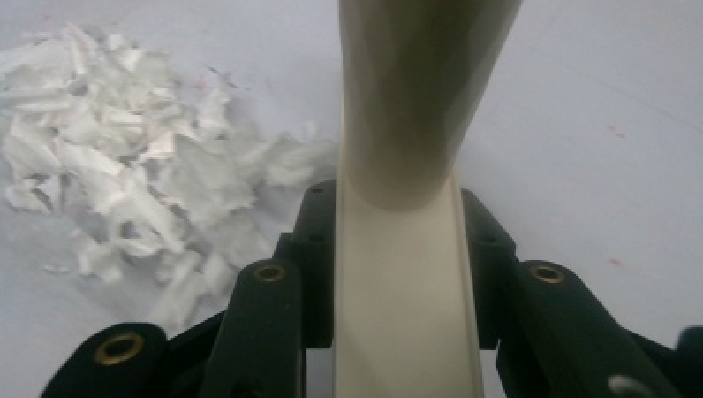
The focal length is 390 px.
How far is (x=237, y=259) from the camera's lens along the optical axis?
0.162m

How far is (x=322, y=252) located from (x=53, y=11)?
245 mm

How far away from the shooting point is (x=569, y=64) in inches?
9.32

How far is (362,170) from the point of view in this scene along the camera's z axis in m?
0.084

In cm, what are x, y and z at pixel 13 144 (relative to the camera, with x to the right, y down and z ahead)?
(-15.6, -2.5, 17.7)

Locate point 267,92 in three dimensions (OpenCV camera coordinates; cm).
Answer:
(-4.5, -5.6, 20.5)

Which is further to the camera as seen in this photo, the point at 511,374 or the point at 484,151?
the point at 484,151

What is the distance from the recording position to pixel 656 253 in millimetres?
181

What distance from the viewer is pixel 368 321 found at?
7.3 centimetres

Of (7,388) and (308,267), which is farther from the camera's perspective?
(7,388)

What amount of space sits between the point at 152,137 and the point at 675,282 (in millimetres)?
254

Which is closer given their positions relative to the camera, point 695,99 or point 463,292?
point 463,292

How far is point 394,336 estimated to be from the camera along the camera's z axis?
72 millimetres

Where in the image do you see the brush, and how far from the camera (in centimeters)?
(405, 282), 7.7 centimeters

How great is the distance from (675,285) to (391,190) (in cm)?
17.2

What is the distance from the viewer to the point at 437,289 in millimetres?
76

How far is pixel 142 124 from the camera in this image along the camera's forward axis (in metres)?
0.185
